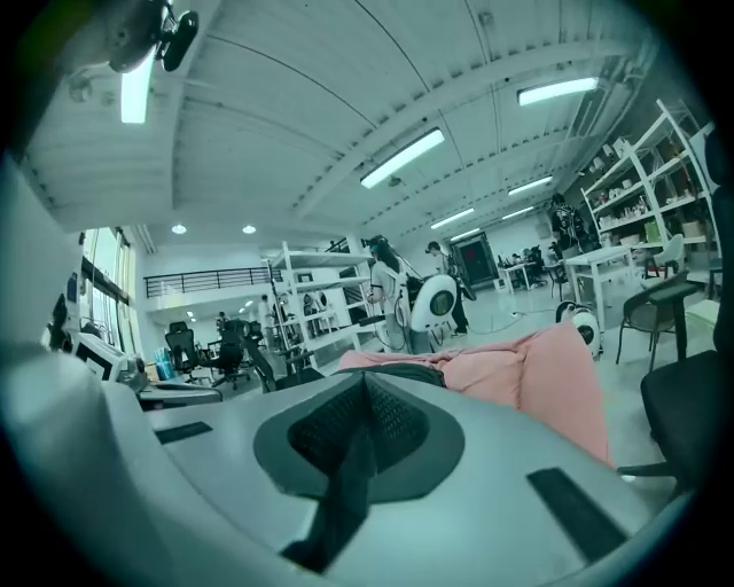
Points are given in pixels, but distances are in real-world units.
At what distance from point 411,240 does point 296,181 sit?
152.69 inches

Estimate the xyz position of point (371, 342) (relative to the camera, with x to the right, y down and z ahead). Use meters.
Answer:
(0.066, 1.042, 3.529)

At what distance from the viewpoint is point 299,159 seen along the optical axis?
1780 millimetres

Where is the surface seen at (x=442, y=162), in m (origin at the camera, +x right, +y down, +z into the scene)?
(1.262, -2.217, 2.406)

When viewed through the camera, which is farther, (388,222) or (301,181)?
(388,222)

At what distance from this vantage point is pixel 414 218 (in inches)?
175.64

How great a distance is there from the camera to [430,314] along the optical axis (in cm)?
110.4

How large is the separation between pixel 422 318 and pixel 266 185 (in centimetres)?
258.4

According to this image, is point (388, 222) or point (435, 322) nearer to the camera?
point (435, 322)

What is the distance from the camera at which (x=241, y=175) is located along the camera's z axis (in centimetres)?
163.9

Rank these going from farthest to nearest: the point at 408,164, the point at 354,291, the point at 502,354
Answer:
the point at 354,291
the point at 408,164
the point at 502,354

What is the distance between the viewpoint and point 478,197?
3.873 meters

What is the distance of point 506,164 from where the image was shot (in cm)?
249.9

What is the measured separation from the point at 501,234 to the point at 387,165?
16.773 feet

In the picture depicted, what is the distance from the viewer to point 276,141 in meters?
1.391

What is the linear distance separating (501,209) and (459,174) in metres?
3.061

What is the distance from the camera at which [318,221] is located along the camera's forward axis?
3304mm
